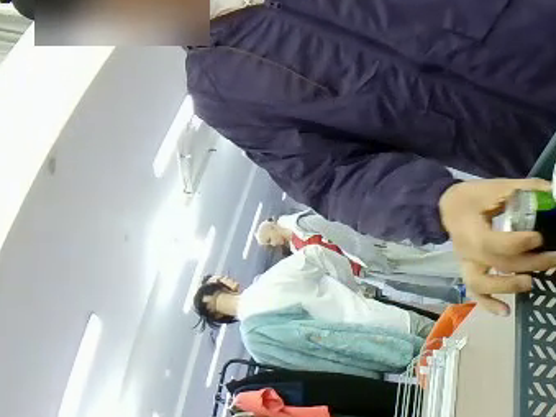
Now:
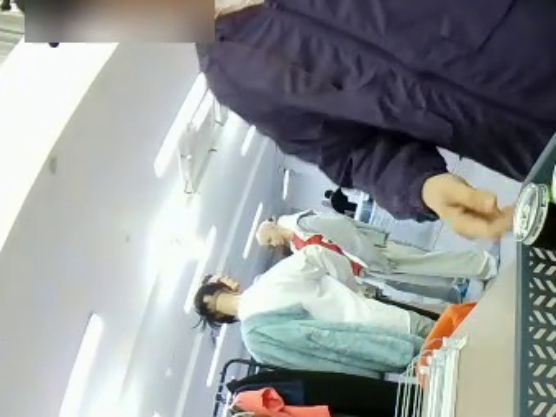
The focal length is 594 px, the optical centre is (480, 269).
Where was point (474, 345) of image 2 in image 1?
[474, 345]
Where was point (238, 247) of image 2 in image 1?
[237, 247]
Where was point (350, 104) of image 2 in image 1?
[345, 109]
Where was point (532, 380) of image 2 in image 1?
[531, 380]
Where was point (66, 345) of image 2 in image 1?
[65, 345]
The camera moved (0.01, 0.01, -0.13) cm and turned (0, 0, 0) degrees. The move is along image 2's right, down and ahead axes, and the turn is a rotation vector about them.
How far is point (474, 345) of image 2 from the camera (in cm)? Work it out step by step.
Same point in image 1: (474, 345)
Lens distortion: small
With the camera's turn undone = (474, 345) rotated by (0, 0, 0) degrees = (474, 345)
Parallax in x = 474 - 474 = 0 px, too small to triangulate
Depth ≈ 113.2 cm
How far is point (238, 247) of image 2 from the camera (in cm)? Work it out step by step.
Same point in image 1: (237, 247)
Lens distortion: too large to triangulate
Depth ≈ 450.6 cm
